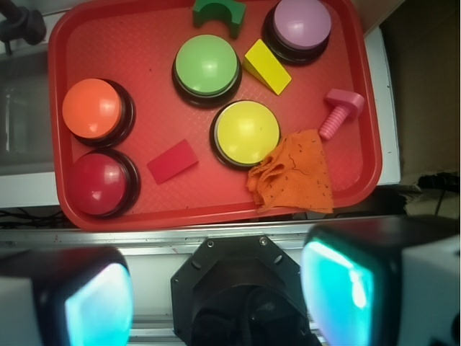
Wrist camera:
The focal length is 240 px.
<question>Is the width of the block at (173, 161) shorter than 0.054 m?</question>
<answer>Yes</answer>
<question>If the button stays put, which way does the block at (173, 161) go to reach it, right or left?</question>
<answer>Left</answer>
